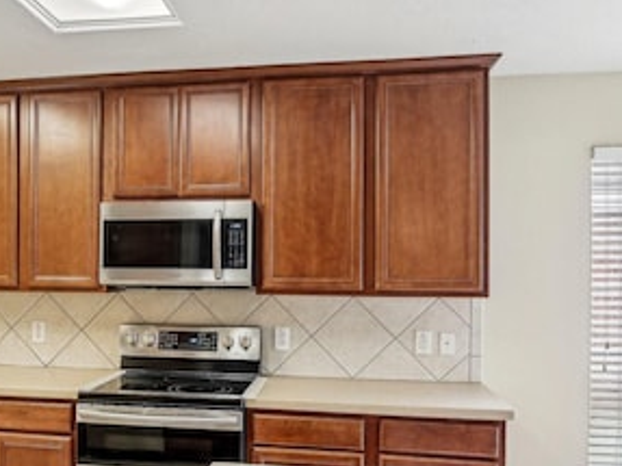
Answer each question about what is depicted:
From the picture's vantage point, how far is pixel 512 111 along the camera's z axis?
3.45 meters

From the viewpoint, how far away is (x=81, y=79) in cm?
317

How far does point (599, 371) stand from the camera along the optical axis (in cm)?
336

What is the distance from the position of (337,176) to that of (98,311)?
1474 mm

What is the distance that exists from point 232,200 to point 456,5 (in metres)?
1.24

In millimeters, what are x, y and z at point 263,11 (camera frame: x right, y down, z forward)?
(-192, -819, 2482)

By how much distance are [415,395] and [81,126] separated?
6.76ft

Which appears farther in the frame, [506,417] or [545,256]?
[545,256]

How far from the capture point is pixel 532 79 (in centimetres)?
345

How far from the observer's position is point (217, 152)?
10.3ft

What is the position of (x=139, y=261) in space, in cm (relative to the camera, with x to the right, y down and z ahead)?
(-83, 14, 304)

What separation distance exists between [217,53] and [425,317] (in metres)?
1.63

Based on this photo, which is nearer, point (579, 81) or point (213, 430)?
point (213, 430)

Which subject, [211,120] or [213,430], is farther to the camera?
[211,120]

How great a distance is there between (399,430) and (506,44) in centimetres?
168

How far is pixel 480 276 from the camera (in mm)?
3074

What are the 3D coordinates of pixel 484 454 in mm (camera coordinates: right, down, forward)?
(692, 912, 2758)

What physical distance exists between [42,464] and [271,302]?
53.9 inches

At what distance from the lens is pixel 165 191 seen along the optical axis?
10.3ft

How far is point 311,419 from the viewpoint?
2771 mm

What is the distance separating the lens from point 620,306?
3379mm
